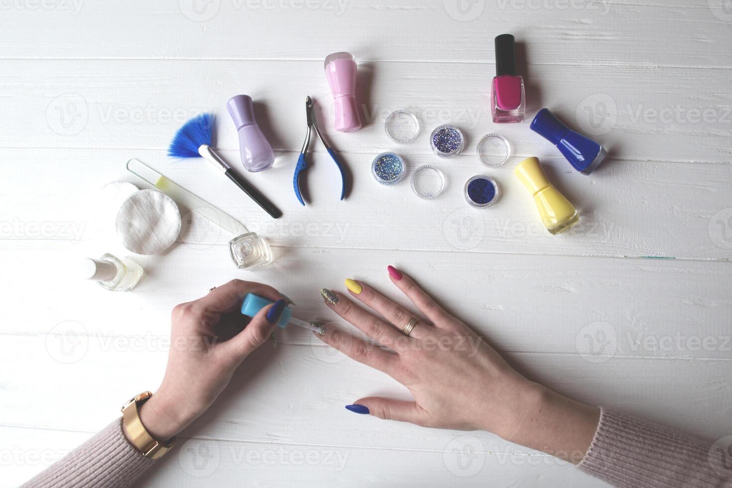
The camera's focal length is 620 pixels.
[INFO] the blue nail polish bottle at x=568, y=142 observed depth: 593 millimeters.
[INFO] the pink nail polish bottle at x=506, y=83 range from camera: 596 millimeters.
[INFO] distance from camera to the glass nail file at x=185, y=197: 619 millimeters.
[INFO] the lilac nail polish bottle at x=250, y=135 z-depth: 601 millimeters.
